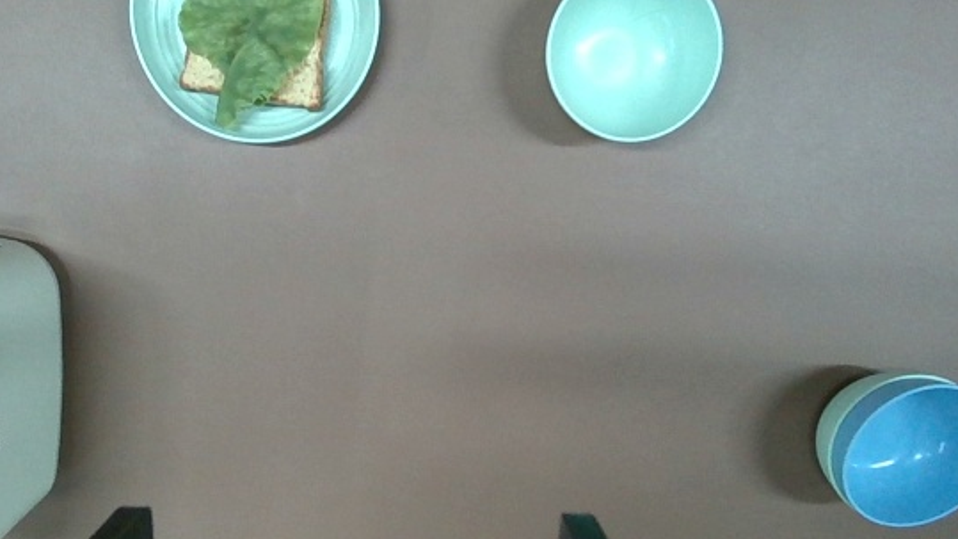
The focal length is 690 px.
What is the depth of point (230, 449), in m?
0.639
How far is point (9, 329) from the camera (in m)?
0.514
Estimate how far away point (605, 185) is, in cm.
59.5
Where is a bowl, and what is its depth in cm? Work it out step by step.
Location: (633, 50)
Edges: (546, 49), (722, 49)
Apparent size = 722 − 546 = 176 px
Actual size ≈ 13.4 cm
Distance from the camera = focal length × actual size ÷ apparent size = 690 × 13.4 ÷ 176 = 52.5 cm
